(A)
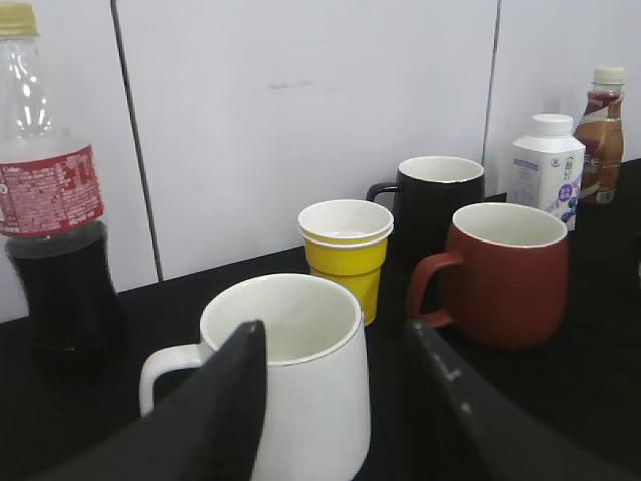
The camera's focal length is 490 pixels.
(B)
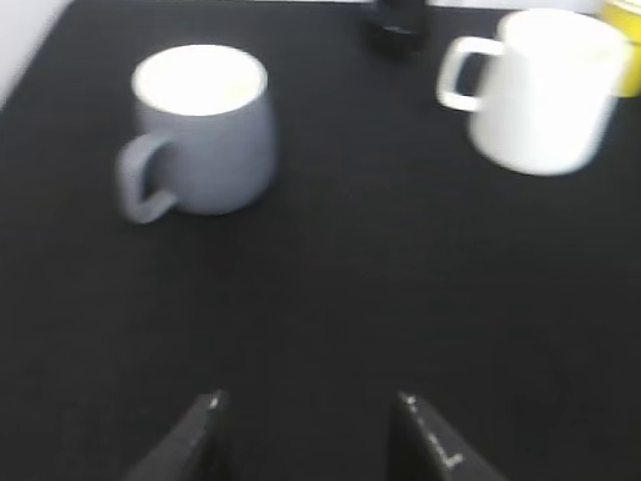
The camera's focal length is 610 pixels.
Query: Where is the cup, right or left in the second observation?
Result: left
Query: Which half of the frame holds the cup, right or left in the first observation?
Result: right
